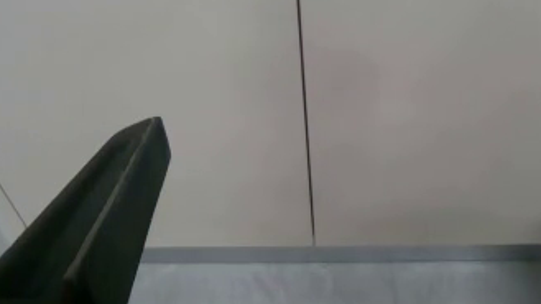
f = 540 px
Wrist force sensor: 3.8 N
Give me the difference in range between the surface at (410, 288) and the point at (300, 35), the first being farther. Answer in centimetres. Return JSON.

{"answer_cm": 27.7}

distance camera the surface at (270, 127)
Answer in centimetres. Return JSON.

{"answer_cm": 62.2}

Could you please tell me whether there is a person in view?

No, there isn't.

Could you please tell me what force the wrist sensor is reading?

The wrist force sensor is reading 3.8 N.

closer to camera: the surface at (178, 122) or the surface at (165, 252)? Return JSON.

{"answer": "surface at (178, 122)"}

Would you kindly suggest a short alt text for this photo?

Dark gripper finger before pale panels

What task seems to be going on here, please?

The task isn't clear, as no object is being held or handled in view.

